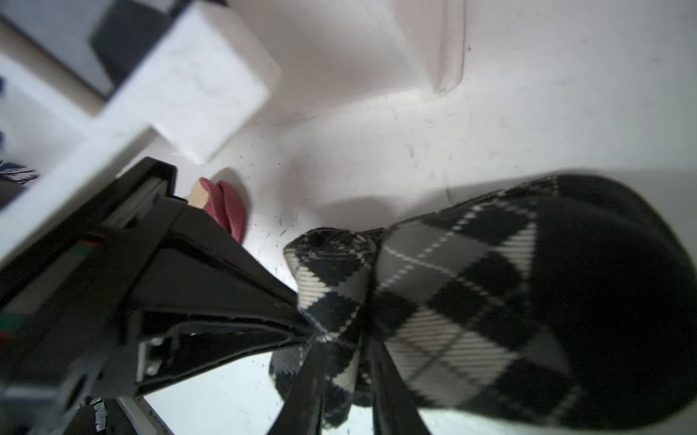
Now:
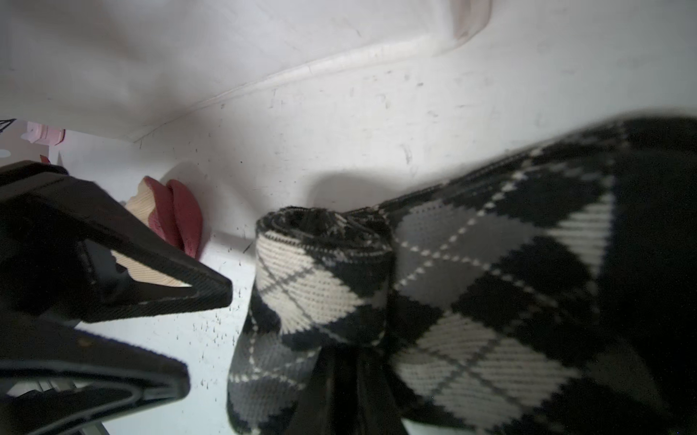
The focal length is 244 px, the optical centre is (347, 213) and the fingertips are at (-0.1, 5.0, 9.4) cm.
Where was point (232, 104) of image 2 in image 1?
[269, 130]
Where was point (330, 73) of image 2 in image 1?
[346, 112]
